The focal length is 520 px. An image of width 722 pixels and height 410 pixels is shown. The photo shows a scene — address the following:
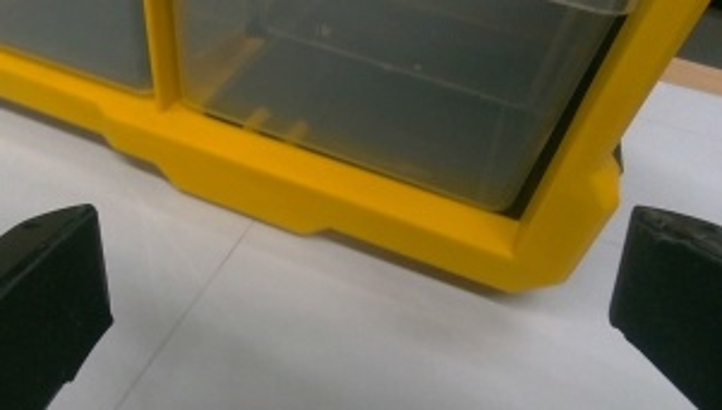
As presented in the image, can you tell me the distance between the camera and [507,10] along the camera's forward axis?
0.12 m

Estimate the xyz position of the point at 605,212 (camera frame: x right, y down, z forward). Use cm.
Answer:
(5.9, 0.2, 13.1)

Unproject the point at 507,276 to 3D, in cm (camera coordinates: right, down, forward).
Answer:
(4.2, 2.1, 15.3)

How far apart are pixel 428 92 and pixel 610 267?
0.325ft

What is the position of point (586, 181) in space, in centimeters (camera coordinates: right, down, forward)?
(5.3, -0.6, 12.8)

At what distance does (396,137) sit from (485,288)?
5.8 cm

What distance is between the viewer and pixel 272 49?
146mm

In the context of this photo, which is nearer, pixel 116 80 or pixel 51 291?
pixel 51 291

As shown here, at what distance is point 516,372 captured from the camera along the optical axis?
0.15 meters

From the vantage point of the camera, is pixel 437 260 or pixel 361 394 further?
pixel 437 260

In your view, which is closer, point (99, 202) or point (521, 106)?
point (521, 106)

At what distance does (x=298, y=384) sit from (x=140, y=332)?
46mm

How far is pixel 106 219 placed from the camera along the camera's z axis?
16.6cm

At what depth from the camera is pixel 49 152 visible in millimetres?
185

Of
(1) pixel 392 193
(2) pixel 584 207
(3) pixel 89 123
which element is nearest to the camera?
(2) pixel 584 207

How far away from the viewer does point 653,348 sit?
8.7 centimetres

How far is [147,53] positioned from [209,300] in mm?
80

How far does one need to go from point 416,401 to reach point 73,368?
0.303 feet

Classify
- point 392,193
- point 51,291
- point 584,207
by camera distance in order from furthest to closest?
point 392,193 → point 584,207 → point 51,291

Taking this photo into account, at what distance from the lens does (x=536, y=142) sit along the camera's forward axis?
13.8 cm

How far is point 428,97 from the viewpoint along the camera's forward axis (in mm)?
139

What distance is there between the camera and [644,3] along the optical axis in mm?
105

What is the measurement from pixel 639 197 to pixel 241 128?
0.16 metres
